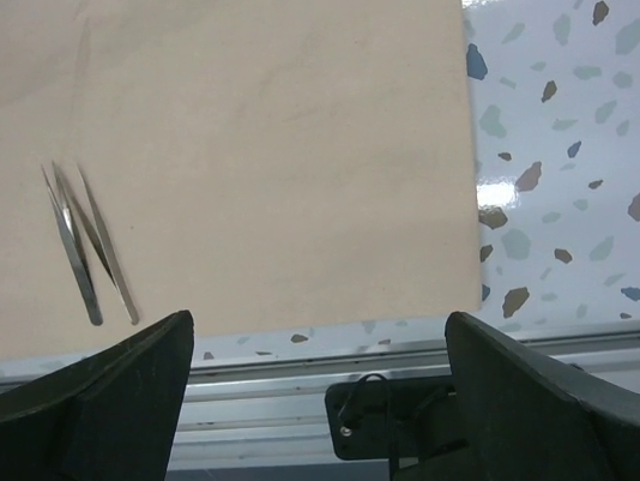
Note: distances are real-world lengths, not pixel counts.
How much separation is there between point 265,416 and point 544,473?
1.116ft

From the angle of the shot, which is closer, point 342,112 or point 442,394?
point 342,112

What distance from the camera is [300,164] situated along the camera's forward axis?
32.4 cm

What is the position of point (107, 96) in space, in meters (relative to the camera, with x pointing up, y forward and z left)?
(0.097, 0.325, 0.144)

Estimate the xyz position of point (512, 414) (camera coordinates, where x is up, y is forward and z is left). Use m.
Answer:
(-0.036, 0.096, -0.040)

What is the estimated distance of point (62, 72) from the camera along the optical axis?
32.3 cm

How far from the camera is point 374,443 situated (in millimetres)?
378

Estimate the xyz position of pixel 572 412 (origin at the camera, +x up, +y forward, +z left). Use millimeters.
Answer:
(-27, 73, -40)

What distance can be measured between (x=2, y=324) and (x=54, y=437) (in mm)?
397

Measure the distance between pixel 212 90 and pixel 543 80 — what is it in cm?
21.0

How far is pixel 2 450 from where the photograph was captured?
0.059m

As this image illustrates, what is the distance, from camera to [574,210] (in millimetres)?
314

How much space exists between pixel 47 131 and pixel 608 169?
0.382 m

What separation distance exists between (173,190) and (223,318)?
0.105m

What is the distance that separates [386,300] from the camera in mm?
345

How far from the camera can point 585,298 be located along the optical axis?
33.1 cm

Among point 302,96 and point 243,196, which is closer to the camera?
point 302,96

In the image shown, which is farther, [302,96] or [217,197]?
[217,197]

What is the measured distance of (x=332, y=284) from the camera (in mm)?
347

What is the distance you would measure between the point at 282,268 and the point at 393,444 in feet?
0.567

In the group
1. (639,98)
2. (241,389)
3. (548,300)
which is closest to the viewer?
(639,98)

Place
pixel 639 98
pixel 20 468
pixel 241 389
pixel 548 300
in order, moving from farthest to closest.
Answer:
pixel 241 389, pixel 548 300, pixel 639 98, pixel 20 468

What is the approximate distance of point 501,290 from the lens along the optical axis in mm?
337
